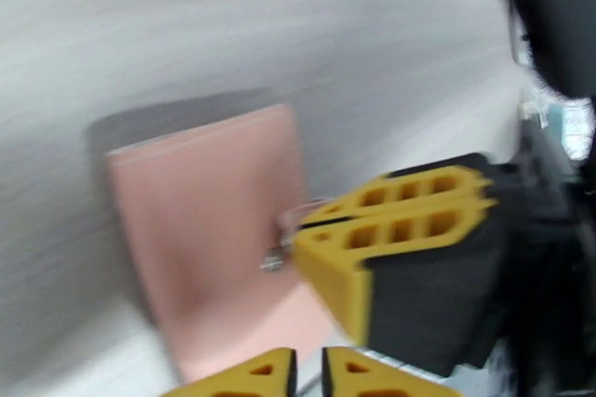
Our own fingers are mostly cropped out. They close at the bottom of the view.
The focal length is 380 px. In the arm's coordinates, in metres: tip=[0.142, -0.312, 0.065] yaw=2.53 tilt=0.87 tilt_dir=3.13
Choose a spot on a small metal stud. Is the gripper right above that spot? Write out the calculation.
Small metal stud: pixel (273, 259)
Going straight down, the gripper lands at: (203, 315)
Error right in the image: about 0.031 m
Error up in the image: about 0.017 m
Image right, in the arm's axes = (cos(yaw), sin(yaw)) = (cos(2.53), sin(2.53)) = (-0.819, 0.574)
Image up, in the arm's axes = (-sin(yaw), cos(yaw)) = (-0.574, -0.819)
Move = error right * image right + error up * image up = 0.031 * (-0.819, 0.574) + 0.017 * (-0.574, -0.819) = (-0.035, 0.004) m
New position = tip + move = (0.142, -0.312) + (-0.035, 0.004) = (0.107, -0.308) m
Length of the move = sqrt((-0.035)^2 + 0.004^2) = 0.035 m
Lined up (within 0.02 m)? 0.035 >= 0.02, so no
